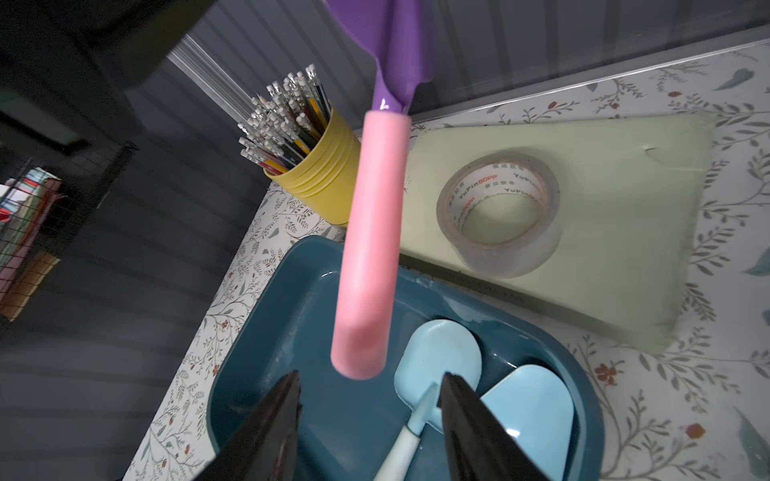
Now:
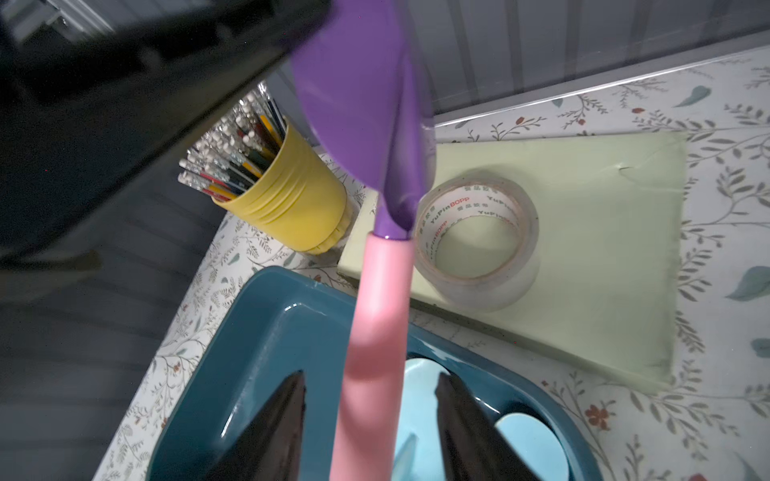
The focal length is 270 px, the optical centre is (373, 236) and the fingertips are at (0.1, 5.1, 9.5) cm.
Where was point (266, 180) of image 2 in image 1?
[313, 157]
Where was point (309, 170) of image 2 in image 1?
[348, 150]
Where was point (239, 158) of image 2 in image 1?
[292, 136]
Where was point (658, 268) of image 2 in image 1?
[673, 241]
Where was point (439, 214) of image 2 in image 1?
[467, 190]
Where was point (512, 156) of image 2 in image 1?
[541, 138]
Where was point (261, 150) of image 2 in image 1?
[310, 129]
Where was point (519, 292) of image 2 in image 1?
[539, 260]
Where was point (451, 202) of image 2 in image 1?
[479, 179]
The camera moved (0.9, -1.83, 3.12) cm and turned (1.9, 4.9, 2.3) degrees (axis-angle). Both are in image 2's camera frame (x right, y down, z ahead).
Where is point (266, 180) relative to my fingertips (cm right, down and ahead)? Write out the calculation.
In image 1: (313, 157)
Lens distortion: small
Corrected for the turn = (313, 157) rotated by (-1.9, -4.9, -2.3) degrees = (286, 168)
Parallax in x = 286 - 266 = 20 px
Pixels from centre = 286 - 373 = -87 px
Depth = (focal length × move right - pixels from centre × move ahead) / parallax = (270 × 0.9 - (-87) × 3.12) / 20 = (243 - (-271.44)) / 20 = 514.44 / 20 = 25.7 cm
Right of the camera ≈ -10.1 cm
Down from the camera ≈ -4.9 cm
Offset = (right, down, depth) - fingertips = (-10.1, -4.9, 25.7) - (0.1, 5.1, 9.5) = (-10.2, -10.0, 16.2) cm
Would closing now pinch that exact spot? no
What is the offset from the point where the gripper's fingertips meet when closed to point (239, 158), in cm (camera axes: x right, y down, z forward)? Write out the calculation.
In image 1: (292, 136)
Lens distortion: small
Corrected for the turn = (292, 136) rotated by (-1.9, -4.9, -2.3) degrees = (263, 147)
Parallax in x = 263 - 239 = 24 px
Pixels from centre = 263 - 373 = -110 px
Depth = (focal length × move right - pixels from centre × move ahead) / parallax = (270 × 0.9 - (-110) × 3.12) / 24 = (243 - (-343.2)) / 24 = 586.2 / 24 = 24.4 cm
Right of the camera ≈ -12.1 cm
Down from the camera ≈ -6.5 cm
Offset = (right, down, depth) - fingertips = (-12.1, -6.5, 24.4) - (0.1, 5.1, 9.5) = (-12.2, -11.6, 14.9) cm
Would closing now pinch that exact spot? no
